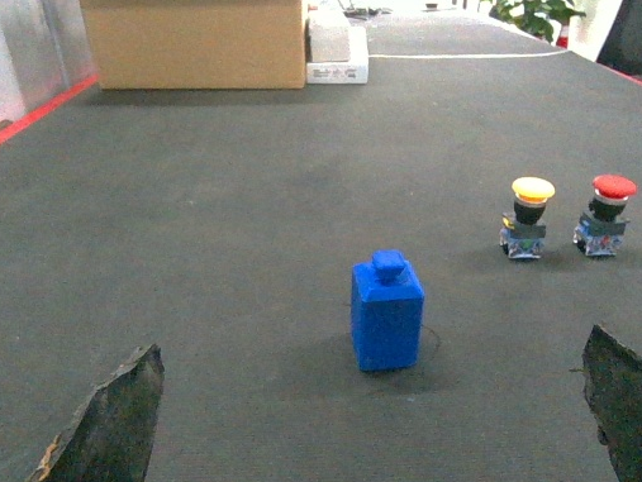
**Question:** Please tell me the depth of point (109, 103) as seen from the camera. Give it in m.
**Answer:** About 1.058 metres from the camera.

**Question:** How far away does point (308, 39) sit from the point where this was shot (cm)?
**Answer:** 116.1 centimetres from the camera.

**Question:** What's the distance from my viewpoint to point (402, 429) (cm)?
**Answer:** I'd say 35.1 centimetres.

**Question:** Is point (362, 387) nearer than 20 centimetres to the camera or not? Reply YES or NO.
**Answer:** NO

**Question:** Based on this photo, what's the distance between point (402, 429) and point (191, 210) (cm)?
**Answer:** 40.3 centimetres or so.

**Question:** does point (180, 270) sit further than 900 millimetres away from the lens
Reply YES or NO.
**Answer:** NO

